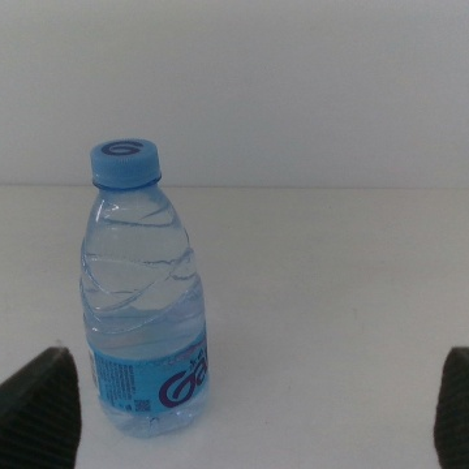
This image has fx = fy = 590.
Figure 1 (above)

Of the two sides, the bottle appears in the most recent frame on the left.
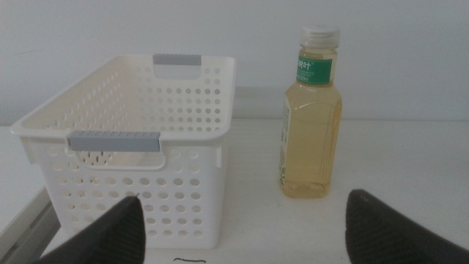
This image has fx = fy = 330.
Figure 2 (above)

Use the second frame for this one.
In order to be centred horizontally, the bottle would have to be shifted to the left.
